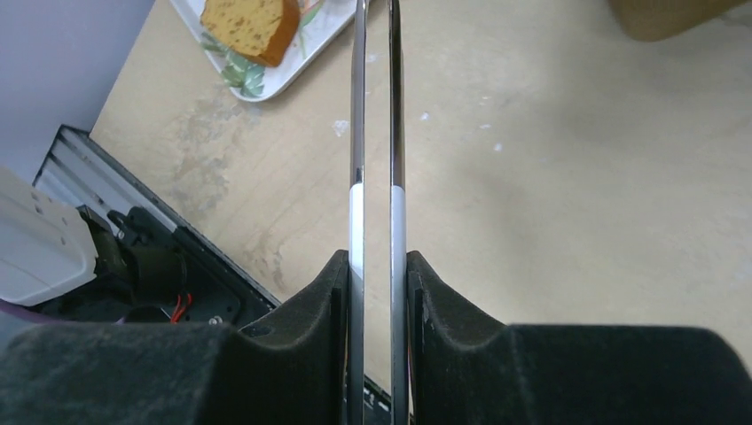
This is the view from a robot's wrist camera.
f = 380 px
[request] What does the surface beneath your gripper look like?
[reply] It is a flat, beige or light tan surface with some small pale specks on it.
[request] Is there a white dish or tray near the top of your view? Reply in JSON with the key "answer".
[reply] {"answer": "yes"}
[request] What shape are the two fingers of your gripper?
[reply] They are long, thin and straight, running side by side.
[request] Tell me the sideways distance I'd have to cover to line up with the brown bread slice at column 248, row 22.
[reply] Left 13.7 cm.
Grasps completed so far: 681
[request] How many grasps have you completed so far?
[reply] 681 grasps
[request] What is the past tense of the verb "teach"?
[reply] The past tense of "teach" is "taught".
